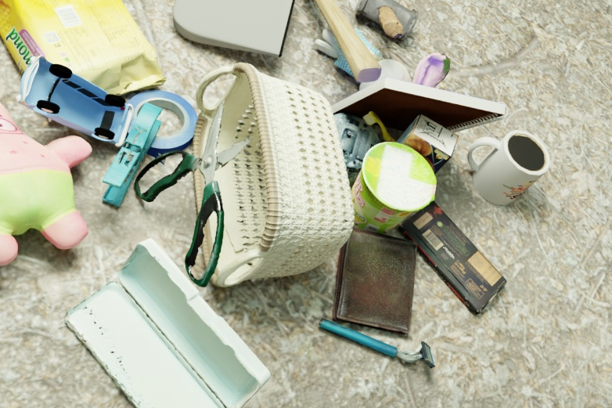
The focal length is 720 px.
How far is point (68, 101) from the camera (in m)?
0.794
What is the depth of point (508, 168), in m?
1.002
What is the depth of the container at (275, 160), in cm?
83.5
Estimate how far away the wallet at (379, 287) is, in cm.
89.1
